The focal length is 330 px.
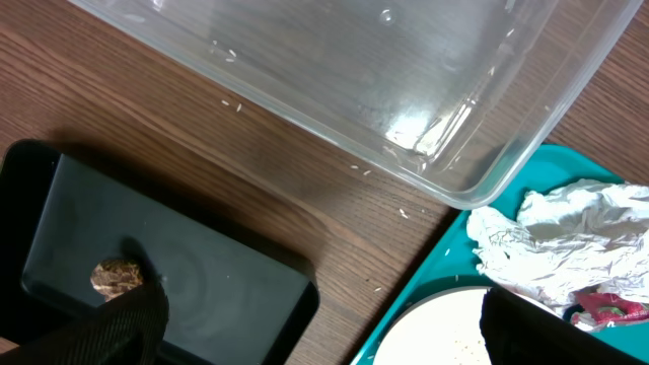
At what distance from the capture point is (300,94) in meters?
0.268

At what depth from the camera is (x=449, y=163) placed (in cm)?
27.4

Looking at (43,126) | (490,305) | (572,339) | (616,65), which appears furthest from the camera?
(43,126)

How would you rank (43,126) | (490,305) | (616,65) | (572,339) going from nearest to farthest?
1. (572,339)
2. (490,305)
3. (616,65)
4. (43,126)

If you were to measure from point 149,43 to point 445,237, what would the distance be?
0.290 meters

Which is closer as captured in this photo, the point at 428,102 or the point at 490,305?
the point at 490,305

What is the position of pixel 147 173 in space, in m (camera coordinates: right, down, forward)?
(-0.157, -0.009, 0.290)

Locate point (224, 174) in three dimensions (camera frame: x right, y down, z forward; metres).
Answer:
(-0.087, -0.008, 0.288)

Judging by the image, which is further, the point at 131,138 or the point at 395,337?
the point at 395,337

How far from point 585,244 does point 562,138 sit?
0.282 ft

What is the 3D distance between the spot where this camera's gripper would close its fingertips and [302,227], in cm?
20.1

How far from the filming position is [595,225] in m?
0.256

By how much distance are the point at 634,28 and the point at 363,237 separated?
0.262 m

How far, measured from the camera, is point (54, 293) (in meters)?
0.320

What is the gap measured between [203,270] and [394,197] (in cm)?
18.8

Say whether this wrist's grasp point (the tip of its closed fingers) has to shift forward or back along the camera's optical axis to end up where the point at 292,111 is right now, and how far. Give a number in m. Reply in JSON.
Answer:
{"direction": "forward", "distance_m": 0.173}

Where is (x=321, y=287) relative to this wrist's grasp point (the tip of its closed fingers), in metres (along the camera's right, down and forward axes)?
(-0.002, 0.063, 0.213)

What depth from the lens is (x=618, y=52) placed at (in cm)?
25.0

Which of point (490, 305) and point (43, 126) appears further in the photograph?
point (43, 126)

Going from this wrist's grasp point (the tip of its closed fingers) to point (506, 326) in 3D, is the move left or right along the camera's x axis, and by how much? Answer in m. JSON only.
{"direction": "right", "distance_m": 0.047}

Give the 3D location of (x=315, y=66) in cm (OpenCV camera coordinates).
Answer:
(-0.7, -9.3, 26.2)

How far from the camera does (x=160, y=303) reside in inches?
3.69

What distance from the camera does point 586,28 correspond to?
0.164m

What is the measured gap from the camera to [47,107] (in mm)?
281

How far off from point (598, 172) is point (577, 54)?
0.484ft

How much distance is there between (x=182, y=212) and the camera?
0.905ft

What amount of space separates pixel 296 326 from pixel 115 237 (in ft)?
0.617
